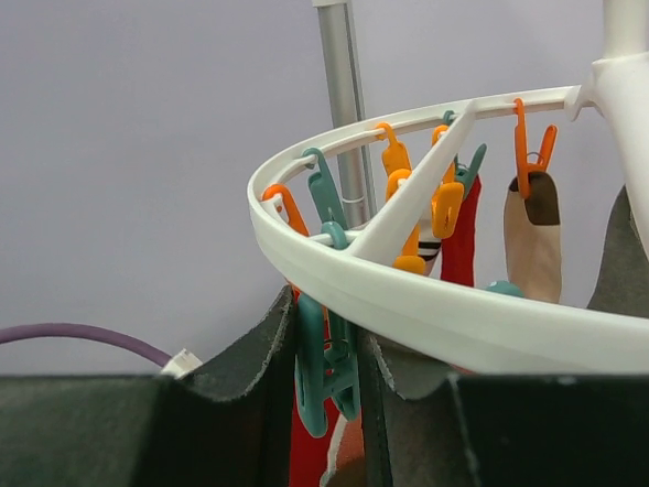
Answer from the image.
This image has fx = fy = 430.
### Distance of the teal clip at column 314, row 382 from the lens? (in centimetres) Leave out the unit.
13.9

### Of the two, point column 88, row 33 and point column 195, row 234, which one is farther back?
point column 195, row 234

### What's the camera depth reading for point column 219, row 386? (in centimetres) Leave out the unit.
7.4

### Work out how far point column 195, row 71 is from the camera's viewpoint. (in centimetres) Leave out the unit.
65.2

